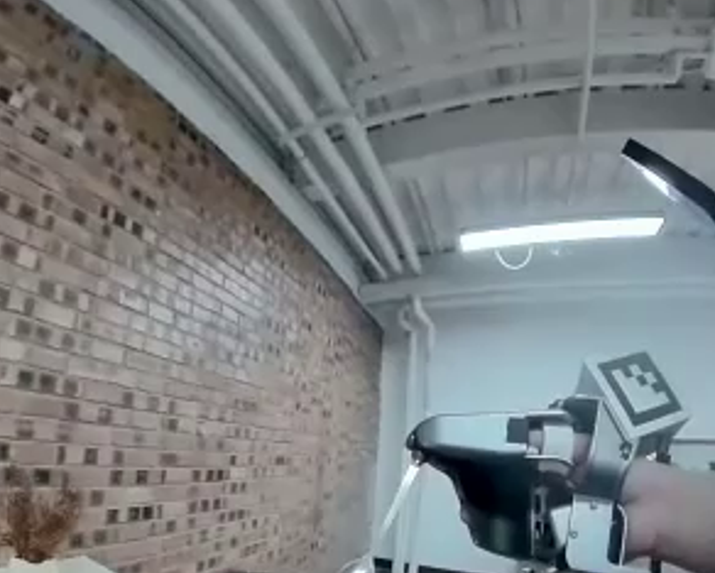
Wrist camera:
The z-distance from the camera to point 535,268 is 294.4 cm.
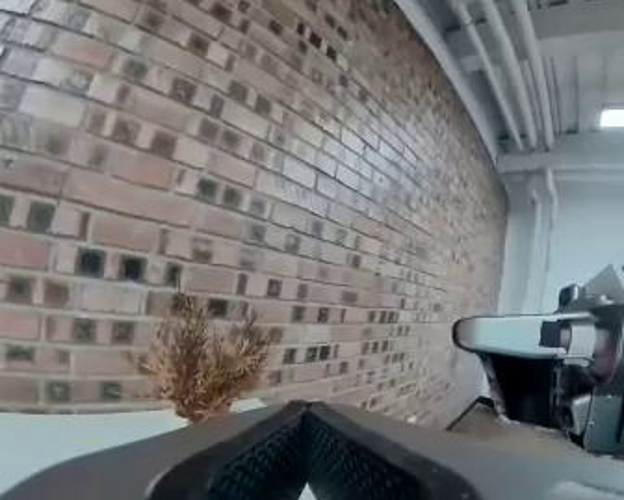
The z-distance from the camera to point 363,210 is 91.7 cm.
